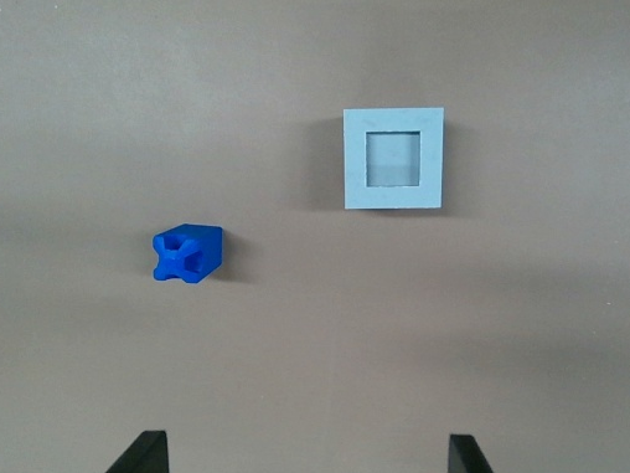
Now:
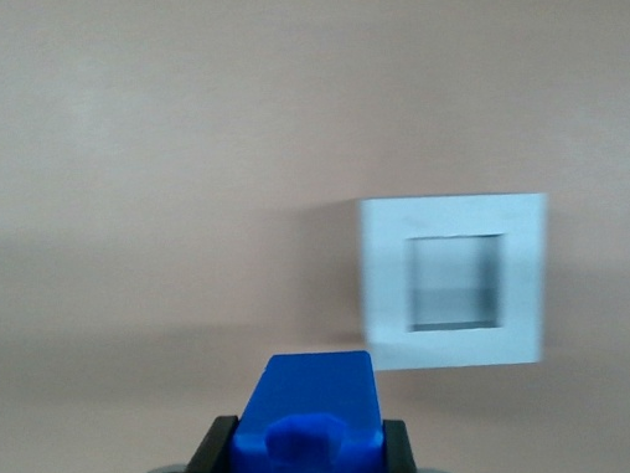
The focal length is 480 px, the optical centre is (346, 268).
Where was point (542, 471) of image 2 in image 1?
[461, 300]
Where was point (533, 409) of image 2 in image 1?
[456, 258]
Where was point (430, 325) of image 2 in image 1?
[380, 185]
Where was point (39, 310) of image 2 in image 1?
[149, 183]
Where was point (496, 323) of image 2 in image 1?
[416, 184]
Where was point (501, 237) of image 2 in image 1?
[420, 133]
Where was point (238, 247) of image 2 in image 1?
[271, 146]
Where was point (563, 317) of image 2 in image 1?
[476, 197]
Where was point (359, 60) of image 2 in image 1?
[347, 28]
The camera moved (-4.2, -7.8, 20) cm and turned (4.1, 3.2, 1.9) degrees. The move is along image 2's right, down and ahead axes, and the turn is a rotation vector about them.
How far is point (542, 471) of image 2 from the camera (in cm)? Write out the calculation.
In image 1: (461, 300)
Lens distortion: small
Corrected for the turn = (461, 300) rotated by (-4.1, -3.2, -1.9) degrees = (435, 331)
Parallax in y = 331 - 471 = -140 px
Pixels from centre = 331 - 268 = 63 px
Depth = (focal length · move down - pixels from centre · move ahead) / parallax = (480 · (-7.8) - 63 · 20) / (-140) = (-3744 - 1260) / (-140) = -5004 / (-140) = 35.7 cm
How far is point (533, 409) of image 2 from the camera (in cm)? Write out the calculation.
In image 1: (456, 258)
Lens distortion: small
Corrected for the turn = (456, 258) rotated by (-4.1, -3.2, -1.9) degrees = (428, 289)
Parallax in y = 289 - 409 = -120 px
Pixels from centre = 289 - 268 = 21 px
Depth = (focal length · move down - pixels from centre · move ahead) / parallax = (480 · (-7.8) - 21 · 20) / (-120) = (-3744 - 420) / (-120) = -4164 / (-120) = 34.7 cm
